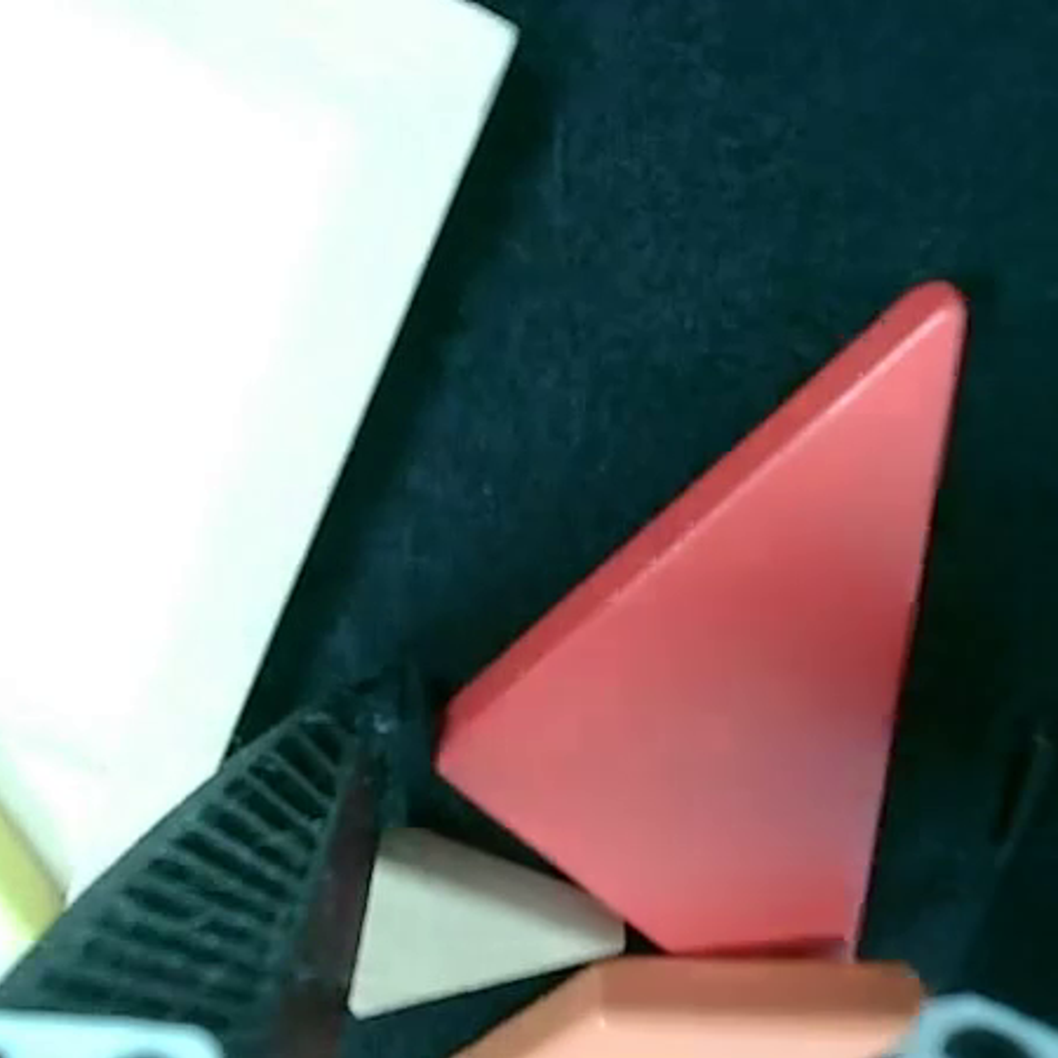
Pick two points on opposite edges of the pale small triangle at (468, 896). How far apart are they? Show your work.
Physical size ≈ 1.8 cm
Edge pixels: (455, 842), (491, 986)
Size in the image = √((491 − 455)² + (986 − 842)²) = 148 px
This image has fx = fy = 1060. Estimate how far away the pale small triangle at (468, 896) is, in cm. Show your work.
Distance = focal length × physical size ÷ size in the image = 1060 × 1.8 ÷ 148 = 12.9 cm
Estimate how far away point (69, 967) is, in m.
0.083
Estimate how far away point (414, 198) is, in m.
0.093
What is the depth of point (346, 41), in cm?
8.8
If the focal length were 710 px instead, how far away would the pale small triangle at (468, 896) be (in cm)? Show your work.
Distance = focal length × physical size ÷ size in the image = 710 × 1.8 ÷ 148 = 8.6 cm
